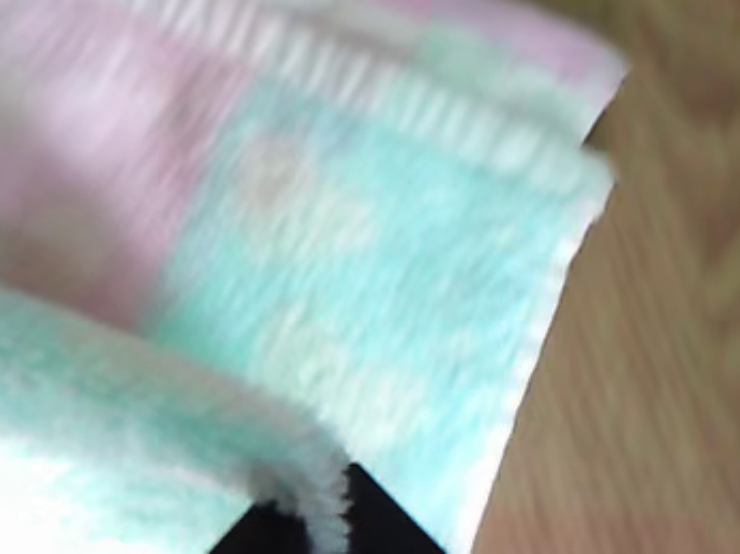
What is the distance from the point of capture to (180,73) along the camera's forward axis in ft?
0.660

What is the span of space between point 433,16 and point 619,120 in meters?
0.046

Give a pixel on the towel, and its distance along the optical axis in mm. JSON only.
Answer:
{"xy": [317, 247], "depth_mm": 197}

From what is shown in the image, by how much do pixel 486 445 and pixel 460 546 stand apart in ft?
0.068

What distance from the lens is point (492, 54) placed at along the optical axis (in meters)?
0.211

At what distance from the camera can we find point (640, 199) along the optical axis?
211 millimetres

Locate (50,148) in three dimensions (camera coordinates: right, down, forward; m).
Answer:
(-0.065, -0.026, 0.195)

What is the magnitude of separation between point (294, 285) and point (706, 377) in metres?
0.088

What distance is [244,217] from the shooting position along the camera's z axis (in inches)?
7.74

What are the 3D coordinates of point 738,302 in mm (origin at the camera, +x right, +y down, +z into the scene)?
(78, 5, 210)

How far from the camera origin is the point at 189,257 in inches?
7.62

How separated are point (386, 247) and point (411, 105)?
31mm

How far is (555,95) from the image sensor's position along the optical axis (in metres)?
0.212

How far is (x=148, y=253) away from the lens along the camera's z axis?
0.633 feet

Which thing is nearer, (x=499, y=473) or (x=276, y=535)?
(x=276, y=535)

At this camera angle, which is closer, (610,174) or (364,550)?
(364,550)

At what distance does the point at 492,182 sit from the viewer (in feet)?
0.675

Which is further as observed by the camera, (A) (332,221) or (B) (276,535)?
(A) (332,221)
